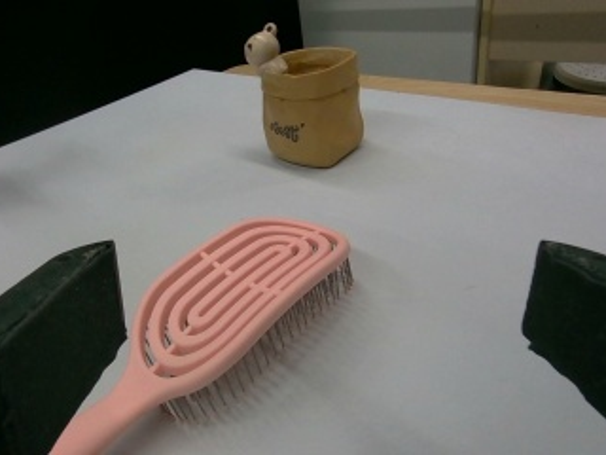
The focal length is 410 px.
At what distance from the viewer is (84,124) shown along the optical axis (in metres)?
0.556

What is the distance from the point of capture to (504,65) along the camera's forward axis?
1.522 meters

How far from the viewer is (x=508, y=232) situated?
23.6 centimetres

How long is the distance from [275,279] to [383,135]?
225 mm

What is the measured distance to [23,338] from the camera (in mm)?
60

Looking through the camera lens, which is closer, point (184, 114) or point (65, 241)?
point (65, 241)

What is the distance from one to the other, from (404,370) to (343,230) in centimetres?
10.6

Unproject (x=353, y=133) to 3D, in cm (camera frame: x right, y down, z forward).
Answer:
(4.0, -7.5, 33.2)

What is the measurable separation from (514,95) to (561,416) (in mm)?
362

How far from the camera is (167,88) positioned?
634mm

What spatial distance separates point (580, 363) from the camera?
74 mm

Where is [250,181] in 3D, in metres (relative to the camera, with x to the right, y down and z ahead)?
(-0.043, -0.038, 0.337)

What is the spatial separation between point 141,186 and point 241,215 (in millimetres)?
123

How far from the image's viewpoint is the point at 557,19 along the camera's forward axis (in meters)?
1.203

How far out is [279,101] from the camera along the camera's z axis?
0.311 m

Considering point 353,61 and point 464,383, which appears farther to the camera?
point 353,61

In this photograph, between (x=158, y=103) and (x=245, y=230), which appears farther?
(x=158, y=103)

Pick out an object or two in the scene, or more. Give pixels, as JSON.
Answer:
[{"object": "bristles", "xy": [283, 328]}]
